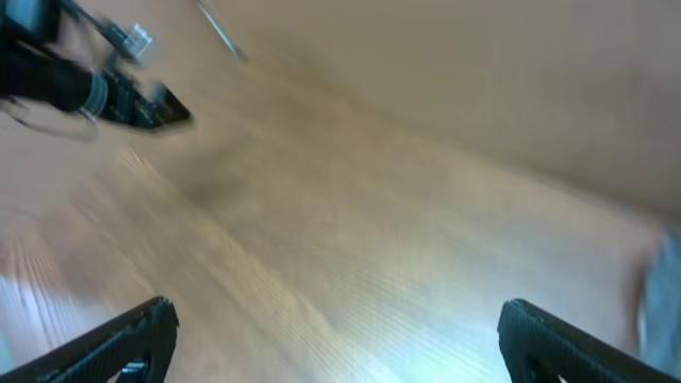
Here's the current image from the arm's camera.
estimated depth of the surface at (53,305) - 27.2 inches
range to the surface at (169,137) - 34.5 inches
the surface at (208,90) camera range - 37.0 inches
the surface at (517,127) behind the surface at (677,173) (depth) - 3.8 inches
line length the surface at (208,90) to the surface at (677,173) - 37.7 inches
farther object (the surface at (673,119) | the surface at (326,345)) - The surface at (326,345)
